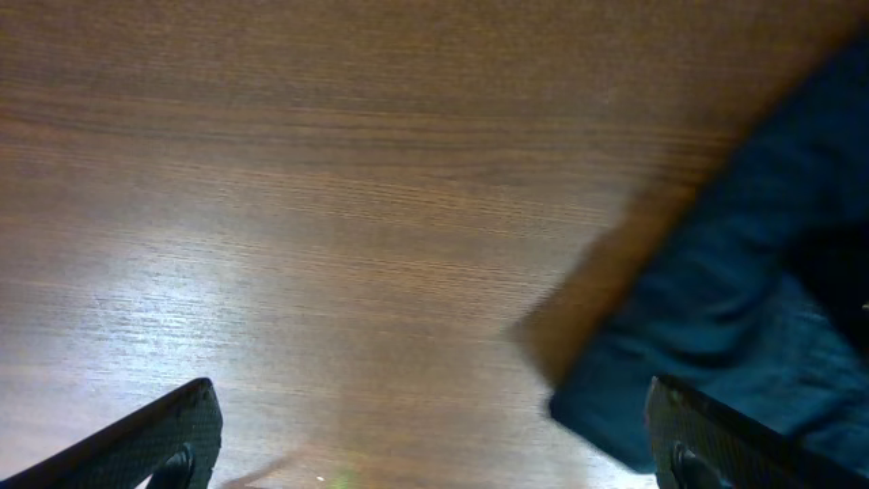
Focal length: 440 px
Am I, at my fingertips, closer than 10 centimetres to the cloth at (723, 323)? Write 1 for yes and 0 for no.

0

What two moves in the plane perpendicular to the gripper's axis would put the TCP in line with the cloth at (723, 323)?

right: 18.2 centimetres, down: 9.3 centimetres

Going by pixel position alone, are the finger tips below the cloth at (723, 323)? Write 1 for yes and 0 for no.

1

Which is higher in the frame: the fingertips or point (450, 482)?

the fingertips

